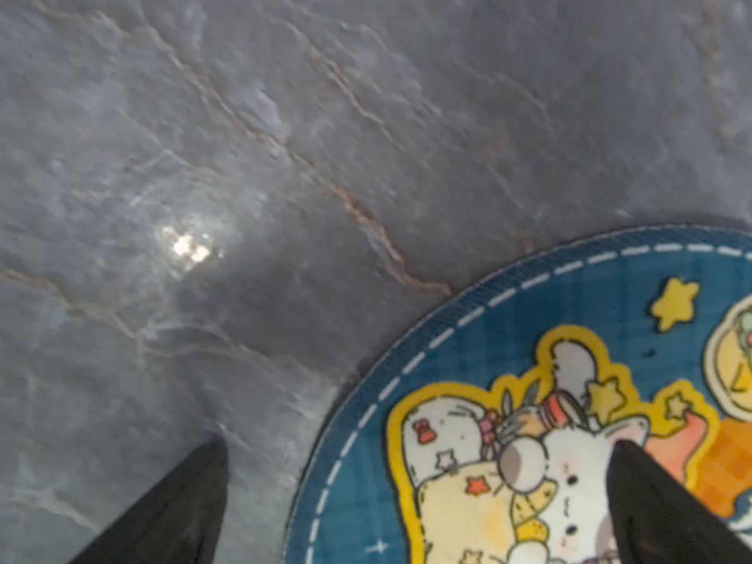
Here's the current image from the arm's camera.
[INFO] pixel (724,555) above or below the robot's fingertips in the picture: Below
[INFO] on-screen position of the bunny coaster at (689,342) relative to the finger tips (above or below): Above
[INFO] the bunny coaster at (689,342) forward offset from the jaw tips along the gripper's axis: 0.019 m
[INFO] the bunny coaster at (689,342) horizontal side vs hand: Right
